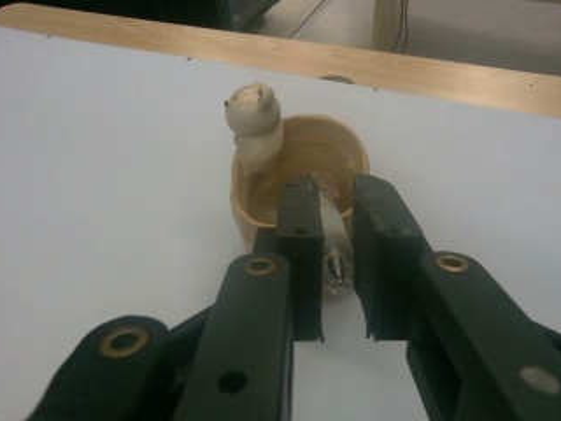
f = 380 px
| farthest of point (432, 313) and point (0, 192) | point (0, 192) |
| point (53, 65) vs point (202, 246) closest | point (202, 246) |
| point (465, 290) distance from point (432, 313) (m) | 0.007 |
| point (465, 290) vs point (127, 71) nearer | point (465, 290) |
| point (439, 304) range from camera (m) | 0.064 |
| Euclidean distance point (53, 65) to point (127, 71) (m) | 0.092 |
